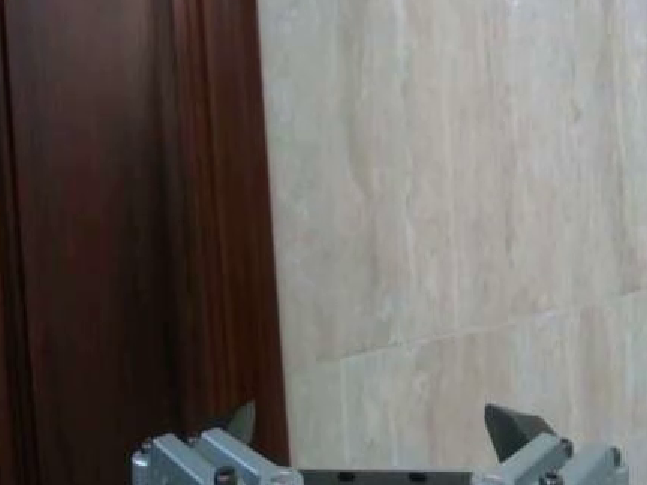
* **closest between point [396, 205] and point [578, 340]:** point [396, 205]
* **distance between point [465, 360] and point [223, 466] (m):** 0.367
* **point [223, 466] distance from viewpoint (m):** 0.149
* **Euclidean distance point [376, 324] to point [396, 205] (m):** 0.083
